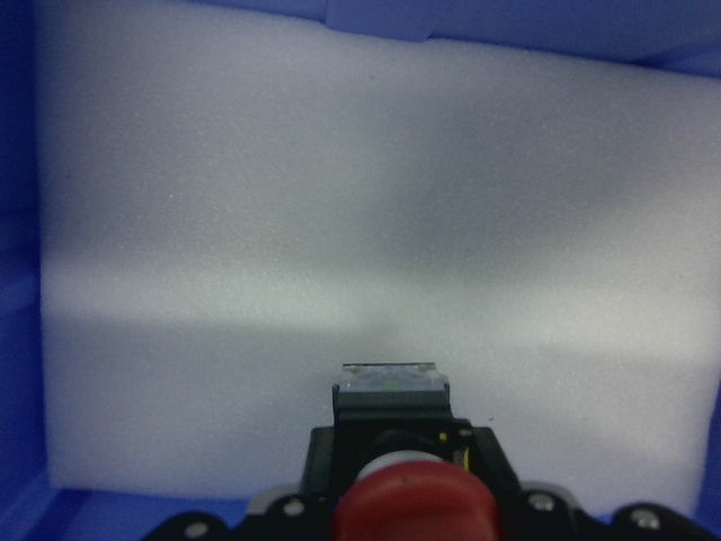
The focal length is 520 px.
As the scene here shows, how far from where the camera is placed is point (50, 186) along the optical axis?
18.6cm

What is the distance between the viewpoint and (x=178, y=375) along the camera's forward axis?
20.3 centimetres

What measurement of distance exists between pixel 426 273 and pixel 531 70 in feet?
0.27

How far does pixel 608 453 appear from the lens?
223 mm

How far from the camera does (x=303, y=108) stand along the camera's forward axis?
18.8 centimetres

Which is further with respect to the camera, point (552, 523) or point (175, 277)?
point (175, 277)

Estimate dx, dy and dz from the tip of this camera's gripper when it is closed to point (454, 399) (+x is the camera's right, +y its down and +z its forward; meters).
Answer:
(0.026, -0.005, 0.055)

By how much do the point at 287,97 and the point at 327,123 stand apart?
0.65 inches

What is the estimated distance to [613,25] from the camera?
15.9 cm

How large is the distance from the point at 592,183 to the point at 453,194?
0.05m

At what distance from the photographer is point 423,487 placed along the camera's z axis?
11.2cm

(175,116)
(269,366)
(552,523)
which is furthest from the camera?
(269,366)

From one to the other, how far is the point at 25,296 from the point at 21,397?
3.7 centimetres

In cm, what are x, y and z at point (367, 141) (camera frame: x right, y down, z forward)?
(0.2, -4.7, 19.2)

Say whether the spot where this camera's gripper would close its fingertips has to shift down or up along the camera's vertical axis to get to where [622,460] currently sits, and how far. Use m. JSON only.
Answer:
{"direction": "down", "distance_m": 0.024}

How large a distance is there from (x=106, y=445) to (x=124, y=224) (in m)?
0.09

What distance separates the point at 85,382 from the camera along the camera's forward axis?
7.91 inches

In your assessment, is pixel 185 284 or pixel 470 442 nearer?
pixel 470 442

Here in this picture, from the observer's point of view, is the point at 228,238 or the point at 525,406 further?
the point at 525,406

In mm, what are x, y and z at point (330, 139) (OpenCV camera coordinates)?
(-12, -48, 191)

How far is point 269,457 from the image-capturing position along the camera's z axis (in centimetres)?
21.3

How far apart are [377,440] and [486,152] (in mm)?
113

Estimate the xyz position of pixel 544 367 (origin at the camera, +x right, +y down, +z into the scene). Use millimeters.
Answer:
(74, 40, 214)

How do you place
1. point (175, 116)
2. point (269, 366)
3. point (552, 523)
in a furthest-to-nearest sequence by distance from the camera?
point (269, 366) → point (175, 116) → point (552, 523)

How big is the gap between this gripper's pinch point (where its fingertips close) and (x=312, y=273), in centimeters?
7.6

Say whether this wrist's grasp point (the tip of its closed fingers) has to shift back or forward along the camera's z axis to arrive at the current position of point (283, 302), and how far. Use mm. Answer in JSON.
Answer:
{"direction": "forward", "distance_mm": 41}

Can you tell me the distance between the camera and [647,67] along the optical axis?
194mm
